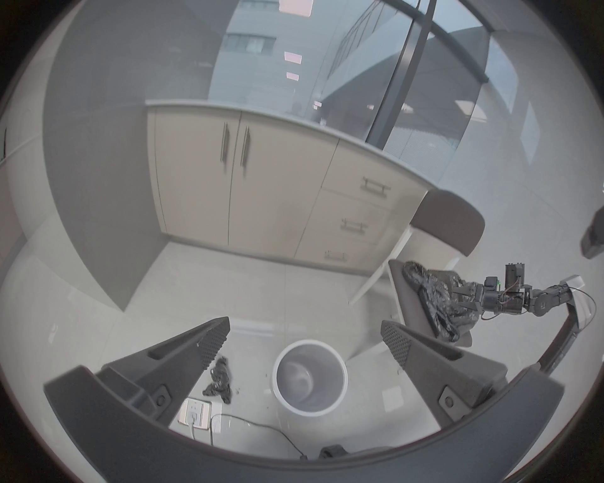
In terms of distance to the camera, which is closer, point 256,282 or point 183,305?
point 183,305

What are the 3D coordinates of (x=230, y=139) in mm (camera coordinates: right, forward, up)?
(-267, 523, 386)

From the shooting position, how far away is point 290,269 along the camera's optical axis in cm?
101.7

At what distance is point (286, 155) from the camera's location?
22.96 inches

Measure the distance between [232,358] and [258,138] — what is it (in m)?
0.867

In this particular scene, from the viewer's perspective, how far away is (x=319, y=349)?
1.595ft

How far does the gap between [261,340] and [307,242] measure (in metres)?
0.533

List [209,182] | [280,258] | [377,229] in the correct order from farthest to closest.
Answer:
1. [280,258]
2. [377,229]
3. [209,182]

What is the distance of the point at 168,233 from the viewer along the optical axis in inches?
30.22

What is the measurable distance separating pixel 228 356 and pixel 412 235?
115.9 cm

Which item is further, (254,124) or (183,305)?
(183,305)

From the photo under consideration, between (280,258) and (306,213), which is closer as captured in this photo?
(306,213)

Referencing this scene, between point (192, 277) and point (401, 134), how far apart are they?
1.580 meters

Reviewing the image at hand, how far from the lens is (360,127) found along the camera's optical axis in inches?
38.85

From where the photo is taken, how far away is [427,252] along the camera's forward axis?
1000 millimetres

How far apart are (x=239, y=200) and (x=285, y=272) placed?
1.682ft

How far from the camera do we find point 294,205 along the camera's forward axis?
28.56 inches

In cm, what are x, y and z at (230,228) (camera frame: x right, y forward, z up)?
(-35.8, 78.2, 6.9)

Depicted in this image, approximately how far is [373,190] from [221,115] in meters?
0.698

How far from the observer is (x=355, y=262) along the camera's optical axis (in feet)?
3.286

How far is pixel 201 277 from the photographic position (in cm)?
77.6

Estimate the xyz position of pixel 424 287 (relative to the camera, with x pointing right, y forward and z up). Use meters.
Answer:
(0.414, 0.457, -0.155)

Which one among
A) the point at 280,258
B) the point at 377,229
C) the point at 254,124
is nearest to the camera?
the point at 254,124
